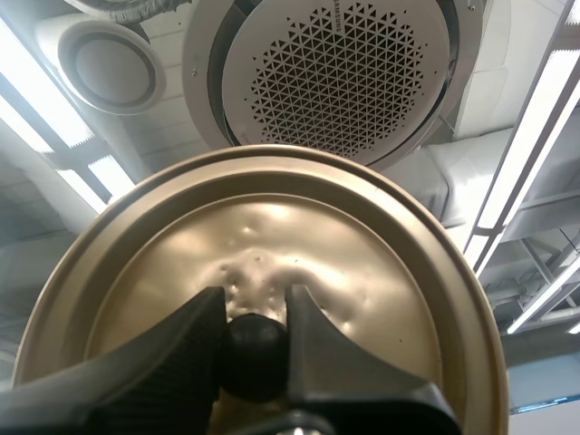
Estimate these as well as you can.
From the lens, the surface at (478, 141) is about 2.15 m away.
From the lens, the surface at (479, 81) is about 1.70 m away.
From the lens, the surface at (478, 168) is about 2.03 m away.
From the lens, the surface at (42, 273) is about 2.21 m away.
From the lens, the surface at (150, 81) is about 1.22 m away.
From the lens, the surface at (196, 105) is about 1.21 m away.
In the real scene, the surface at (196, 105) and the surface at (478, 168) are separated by 1.63 m, point to point.
